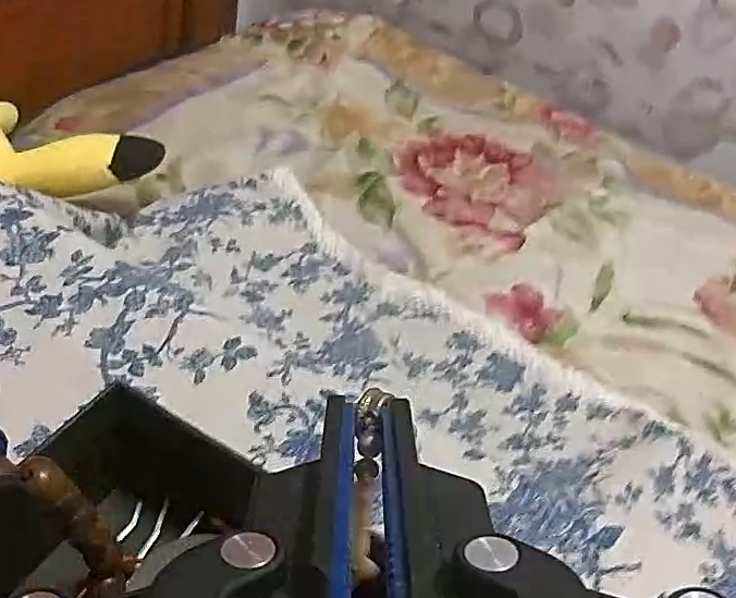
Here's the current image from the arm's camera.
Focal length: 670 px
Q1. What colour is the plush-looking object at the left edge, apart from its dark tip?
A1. It is yellow.

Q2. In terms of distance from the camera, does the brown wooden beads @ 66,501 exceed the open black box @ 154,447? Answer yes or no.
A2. no

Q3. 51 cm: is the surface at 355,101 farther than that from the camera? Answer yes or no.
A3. yes

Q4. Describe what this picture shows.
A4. A black gripper with blue-lined jaws holds some beads over a bed with floral fabrics, with a black box holding brown beads and other items beside it and part of a yellow plush-looking object behind.

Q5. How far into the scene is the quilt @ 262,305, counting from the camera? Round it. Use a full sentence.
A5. The camera depth at the quilt @ 262,305 is 63 cm.

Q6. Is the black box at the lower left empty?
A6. No, there are things inside it.

